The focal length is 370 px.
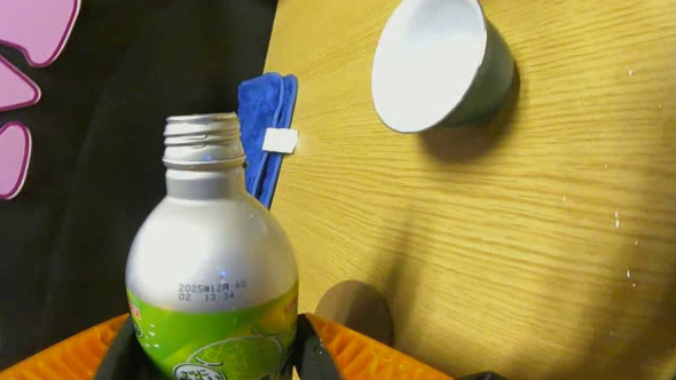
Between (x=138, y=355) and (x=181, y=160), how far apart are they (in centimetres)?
8.8

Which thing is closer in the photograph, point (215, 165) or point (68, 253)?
point (215, 165)

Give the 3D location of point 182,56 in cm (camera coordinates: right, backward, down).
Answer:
(-20.2, -43.1, -20.6)

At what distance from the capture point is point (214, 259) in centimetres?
10.1

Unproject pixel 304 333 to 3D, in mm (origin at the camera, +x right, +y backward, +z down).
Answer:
(-9, -134, 64)

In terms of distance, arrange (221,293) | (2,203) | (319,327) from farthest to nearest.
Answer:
1. (2,203)
2. (319,327)
3. (221,293)

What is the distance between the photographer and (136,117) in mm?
404

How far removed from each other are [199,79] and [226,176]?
406 mm

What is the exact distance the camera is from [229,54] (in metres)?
0.473

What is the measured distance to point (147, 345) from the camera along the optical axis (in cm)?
10.6

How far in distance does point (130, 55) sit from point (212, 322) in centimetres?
44.0

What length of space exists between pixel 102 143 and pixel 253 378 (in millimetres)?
401

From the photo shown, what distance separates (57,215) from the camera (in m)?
0.356

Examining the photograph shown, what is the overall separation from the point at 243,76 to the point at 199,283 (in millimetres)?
462

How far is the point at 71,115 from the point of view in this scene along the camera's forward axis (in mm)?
350

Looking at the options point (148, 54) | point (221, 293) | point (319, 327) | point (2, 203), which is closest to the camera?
point (221, 293)

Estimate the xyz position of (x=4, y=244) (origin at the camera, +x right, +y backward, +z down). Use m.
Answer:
(-0.404, -0.313, 0.096)

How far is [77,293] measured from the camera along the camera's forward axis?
0.384 m

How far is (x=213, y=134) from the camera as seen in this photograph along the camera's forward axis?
107mm

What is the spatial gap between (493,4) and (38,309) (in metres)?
0.601

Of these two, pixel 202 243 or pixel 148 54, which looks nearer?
pixel 202 243

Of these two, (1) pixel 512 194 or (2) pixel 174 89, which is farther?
(2) pixel 174 89

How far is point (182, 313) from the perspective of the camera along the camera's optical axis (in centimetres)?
9.7
